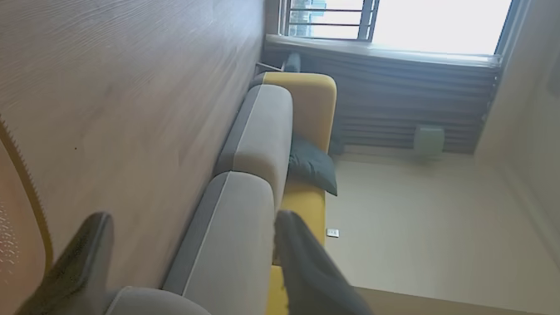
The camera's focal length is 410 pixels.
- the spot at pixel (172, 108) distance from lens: 141 centimetres
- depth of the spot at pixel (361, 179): 394 centimetres
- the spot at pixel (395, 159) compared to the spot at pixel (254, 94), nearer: the spot at pixel (254, 94)
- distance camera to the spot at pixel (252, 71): 328 centimetres
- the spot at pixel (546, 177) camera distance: 386 centimetres
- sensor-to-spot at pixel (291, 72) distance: 360 centimetres
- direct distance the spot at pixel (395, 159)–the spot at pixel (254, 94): 198 centimetres
